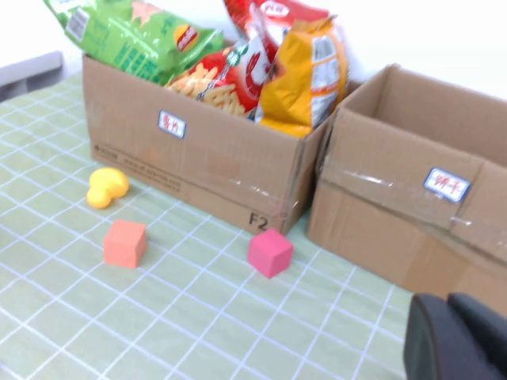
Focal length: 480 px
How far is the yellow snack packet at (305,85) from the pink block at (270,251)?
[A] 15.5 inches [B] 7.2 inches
[B]

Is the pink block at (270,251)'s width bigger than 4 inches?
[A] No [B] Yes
[A]

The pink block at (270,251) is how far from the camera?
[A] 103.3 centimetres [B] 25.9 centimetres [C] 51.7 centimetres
[C]

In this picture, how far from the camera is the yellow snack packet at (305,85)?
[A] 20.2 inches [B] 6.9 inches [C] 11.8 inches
[A]

